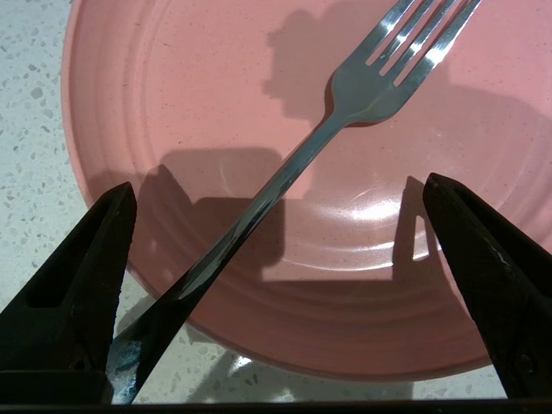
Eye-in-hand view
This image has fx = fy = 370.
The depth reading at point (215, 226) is thirteen centimetres.
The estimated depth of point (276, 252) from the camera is fourteen centimetres.
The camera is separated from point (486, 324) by ten centimetres.
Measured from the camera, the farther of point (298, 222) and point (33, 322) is point (298, 222).
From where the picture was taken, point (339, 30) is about fourteen centimetres away.
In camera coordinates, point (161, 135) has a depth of fourteen centimetres.
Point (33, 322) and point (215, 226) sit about seven centimetres from each other.
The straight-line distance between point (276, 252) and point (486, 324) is seven centimetres.
